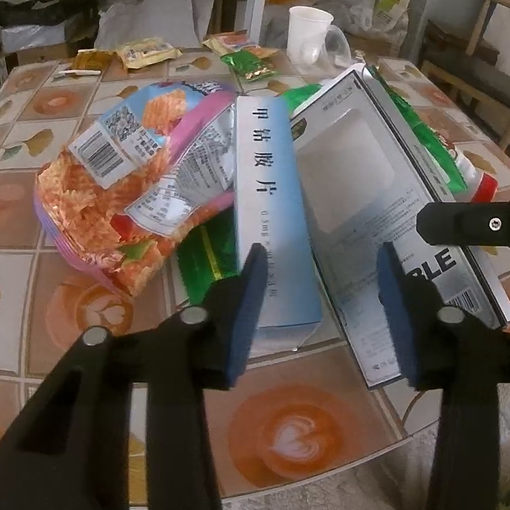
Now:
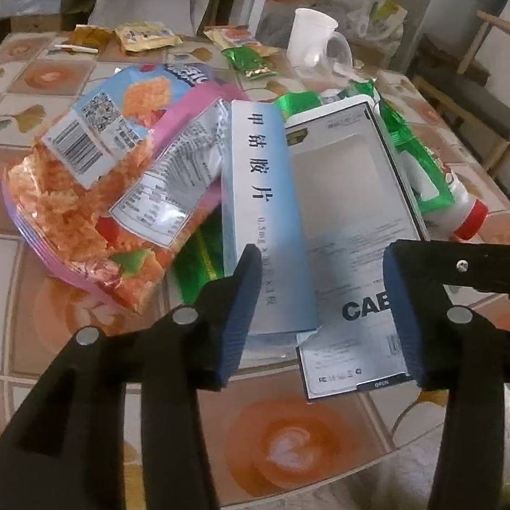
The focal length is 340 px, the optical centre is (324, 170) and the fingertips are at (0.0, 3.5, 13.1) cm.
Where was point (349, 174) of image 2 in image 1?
[350, 155]
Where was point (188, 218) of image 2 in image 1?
[193, 210]
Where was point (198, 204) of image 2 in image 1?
[207, 201]
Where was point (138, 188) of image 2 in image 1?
[155, 190]
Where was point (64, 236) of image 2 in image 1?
[81, 230]
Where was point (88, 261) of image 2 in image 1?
[98, 251]
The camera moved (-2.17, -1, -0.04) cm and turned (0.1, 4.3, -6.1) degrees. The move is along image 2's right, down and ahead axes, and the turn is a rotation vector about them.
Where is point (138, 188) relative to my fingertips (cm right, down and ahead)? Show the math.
Same point in image 1: (155, 190)
Lens distortion: too large to triangulate
Depth by eye ≈ 18.3 cm
Right of the camera ≈ -11.3 cm
Down from the camera ≈ 1.1 cm
Offset = (right, down, depth) - fingertips = (-11.3, 1.1, 18.3) - (0.0, 3.5, 13.1) = (-11.3, -2.4, 5.2) cm
Is that point where the fingertips would close? no
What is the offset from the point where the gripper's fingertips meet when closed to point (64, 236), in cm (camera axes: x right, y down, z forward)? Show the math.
Same point in image 1: (81, 230)
Lens distortion: too large to triangulate
Depth by eye ≈ 14.7 cm
Right of the camera ≈ -14.7 cm
Down from the camera ≈ 3.8 cm
Offset = (right, down, depth) - fingertips = (-14.7, 3.8, 14.7) - (0.0, 3.5, 13.1) = (-14.7, 0.3, 1.6) cm
Is that point where the fingertips would close? no
